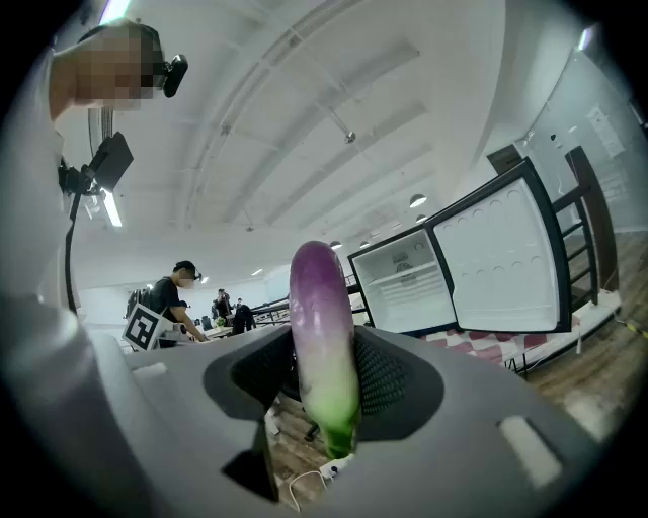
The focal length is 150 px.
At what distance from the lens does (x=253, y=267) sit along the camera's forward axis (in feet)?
16.825

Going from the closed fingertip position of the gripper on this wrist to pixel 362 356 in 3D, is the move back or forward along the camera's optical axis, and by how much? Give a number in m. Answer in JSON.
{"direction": "back", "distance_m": 0.024}

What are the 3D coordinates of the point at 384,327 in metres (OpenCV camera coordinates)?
(0.330, 0.395, 0.770)

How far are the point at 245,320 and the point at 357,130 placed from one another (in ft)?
14.055

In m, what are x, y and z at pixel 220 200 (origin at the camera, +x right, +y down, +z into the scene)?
(-2.493, -1.320, 3.136)

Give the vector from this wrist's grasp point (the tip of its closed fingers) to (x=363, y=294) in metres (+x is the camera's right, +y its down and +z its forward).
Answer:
(0.208, 0.147, 0.649)

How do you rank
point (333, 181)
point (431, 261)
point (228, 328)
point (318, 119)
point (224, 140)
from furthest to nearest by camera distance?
point (333, 181) → point (228, 328) → point (318, 119) → point (224, 140) → point (431, 261)

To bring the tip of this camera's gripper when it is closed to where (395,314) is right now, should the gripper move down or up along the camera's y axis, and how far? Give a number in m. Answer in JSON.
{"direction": "down", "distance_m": 0.305}

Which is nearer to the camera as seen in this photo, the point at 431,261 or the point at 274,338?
the point at 274,338

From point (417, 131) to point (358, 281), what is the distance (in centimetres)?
399.7

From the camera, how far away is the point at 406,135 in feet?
8.929

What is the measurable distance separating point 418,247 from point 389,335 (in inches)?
33.24

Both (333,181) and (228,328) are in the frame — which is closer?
(228,328)

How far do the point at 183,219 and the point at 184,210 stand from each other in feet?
1.224

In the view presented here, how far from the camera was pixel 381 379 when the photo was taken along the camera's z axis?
0.211 ft

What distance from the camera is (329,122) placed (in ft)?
7.438

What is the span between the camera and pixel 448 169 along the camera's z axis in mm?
3035

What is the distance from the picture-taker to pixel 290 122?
2.081 metres

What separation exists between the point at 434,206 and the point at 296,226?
4.661 m

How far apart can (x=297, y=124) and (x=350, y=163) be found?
1669 mm

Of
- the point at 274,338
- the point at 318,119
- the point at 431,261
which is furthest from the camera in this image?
the point at 318,119

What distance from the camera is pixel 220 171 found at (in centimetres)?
241.0

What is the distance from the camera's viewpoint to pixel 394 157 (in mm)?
3354

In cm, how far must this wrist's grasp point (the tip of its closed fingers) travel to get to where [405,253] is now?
84.9

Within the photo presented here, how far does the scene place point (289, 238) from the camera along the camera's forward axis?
5.713 metres

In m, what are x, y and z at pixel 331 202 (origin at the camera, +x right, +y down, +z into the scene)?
(0.229, -1.719, 4.790)

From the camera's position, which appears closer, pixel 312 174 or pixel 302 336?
pixel 302 336
